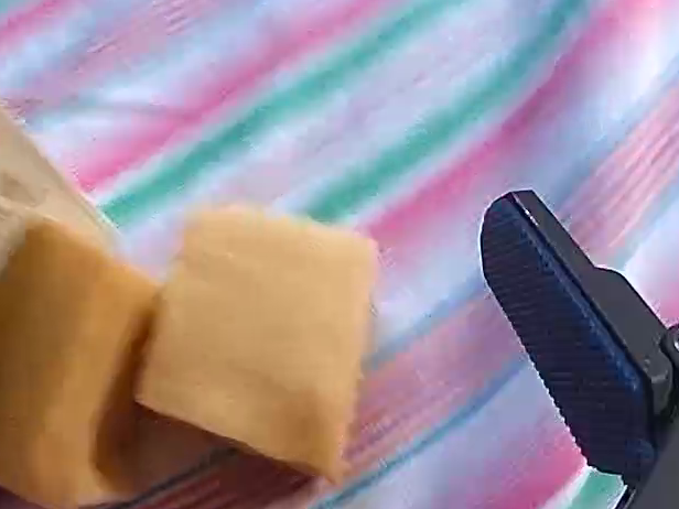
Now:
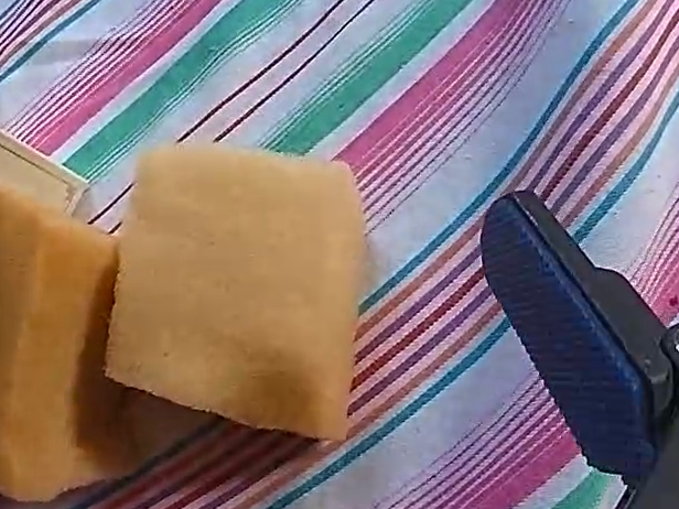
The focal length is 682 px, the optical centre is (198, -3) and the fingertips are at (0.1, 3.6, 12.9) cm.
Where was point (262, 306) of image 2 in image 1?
[290, 351]
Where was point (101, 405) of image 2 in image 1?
[118, 432]
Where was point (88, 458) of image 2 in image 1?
[103, 479]
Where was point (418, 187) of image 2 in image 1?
[422, 269]
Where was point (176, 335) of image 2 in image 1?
[210, 369]
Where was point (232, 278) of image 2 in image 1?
[264, 323]
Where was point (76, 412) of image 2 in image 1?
[96, 435]
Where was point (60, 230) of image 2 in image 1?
[109, 267]
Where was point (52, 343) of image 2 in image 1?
[89, 368]
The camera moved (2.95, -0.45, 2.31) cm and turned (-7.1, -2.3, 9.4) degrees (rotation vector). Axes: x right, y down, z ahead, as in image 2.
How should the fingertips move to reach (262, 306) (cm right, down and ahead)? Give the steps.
Same point in image 1: (290, 351)
Lens distortion: too large to triangulate
Estimated depth ≈ 14.5 cm
Right of the camera ≈ 1.5 cm
Down from the camera ≈ 7.1 cm
Offset = (right, down, depth) − fingertips = (1.5, 7.1, 14.5) − (0.1, 3.6, 12.9) = (1.4, 3.5, 1.6) cm
Between the fingers? no
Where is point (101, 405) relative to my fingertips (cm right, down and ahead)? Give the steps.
Same point in image 1: (118, 432)
Lens distortion: too large to triangulate
Estimated depth ≈ 15.7 cm
Right of the camera ≈ -2.6 cm
Down from the camera ≈ 10.9 cm
Offset = (right, down, depth) − fingertips = (-2.6, 10.9, 15.7) − (0.1, 3.6, 12.9) = (-2.7, 7.3, 2.8) cm
Between the fingers? no
